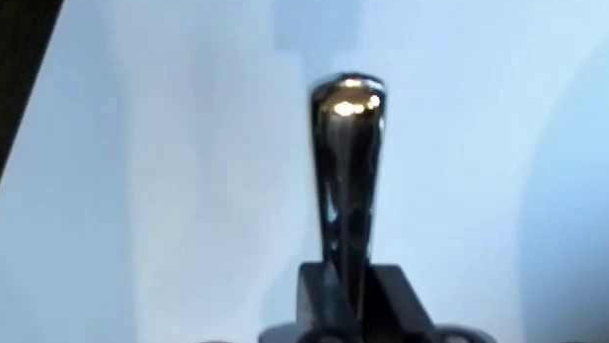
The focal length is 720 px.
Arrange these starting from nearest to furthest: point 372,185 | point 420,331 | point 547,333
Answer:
point 420,331
point 372,185
point 547,333

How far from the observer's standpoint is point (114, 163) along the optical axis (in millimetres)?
214

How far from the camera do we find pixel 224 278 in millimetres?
227

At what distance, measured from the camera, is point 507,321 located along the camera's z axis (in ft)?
0.80

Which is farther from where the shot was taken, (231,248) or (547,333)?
(547,333)

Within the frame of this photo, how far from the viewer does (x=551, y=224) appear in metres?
0.24

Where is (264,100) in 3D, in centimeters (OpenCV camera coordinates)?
(-1.2, -2.1, 21.7)

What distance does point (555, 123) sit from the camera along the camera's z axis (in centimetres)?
23.1

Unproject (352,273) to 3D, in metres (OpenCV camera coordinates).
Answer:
(0.011, 0.023, 0.166)

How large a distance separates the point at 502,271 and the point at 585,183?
0.120ft

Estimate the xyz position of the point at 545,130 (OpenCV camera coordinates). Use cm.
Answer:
(7.2, -1.2, 23.2)

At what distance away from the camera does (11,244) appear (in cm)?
21.4

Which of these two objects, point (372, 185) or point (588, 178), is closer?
point (372, 185)

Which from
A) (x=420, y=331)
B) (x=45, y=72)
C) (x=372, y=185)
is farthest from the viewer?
(x=45, y=72)

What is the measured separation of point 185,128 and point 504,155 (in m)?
0.10

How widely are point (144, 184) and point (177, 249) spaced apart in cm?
2.3

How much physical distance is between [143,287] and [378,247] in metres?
0.07

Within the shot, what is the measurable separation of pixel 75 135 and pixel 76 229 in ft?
0.10

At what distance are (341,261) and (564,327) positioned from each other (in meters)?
0.12

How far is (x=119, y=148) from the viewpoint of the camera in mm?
213

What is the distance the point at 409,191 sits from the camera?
23.0 cm

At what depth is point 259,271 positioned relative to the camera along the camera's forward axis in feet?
0.75

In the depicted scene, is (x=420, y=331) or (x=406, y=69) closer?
(x=420, y=331)
